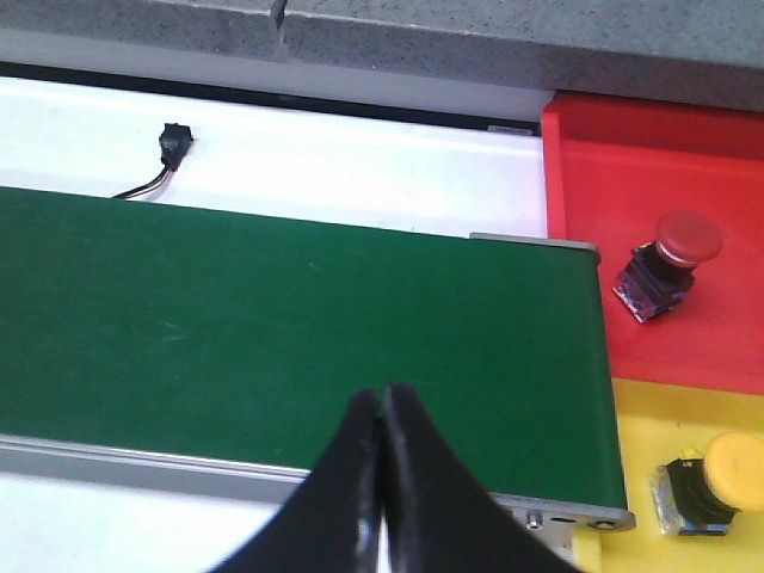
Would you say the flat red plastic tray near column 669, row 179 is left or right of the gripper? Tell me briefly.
right
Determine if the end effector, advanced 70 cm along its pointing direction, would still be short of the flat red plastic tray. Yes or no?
no
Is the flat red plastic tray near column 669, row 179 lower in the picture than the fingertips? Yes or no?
no
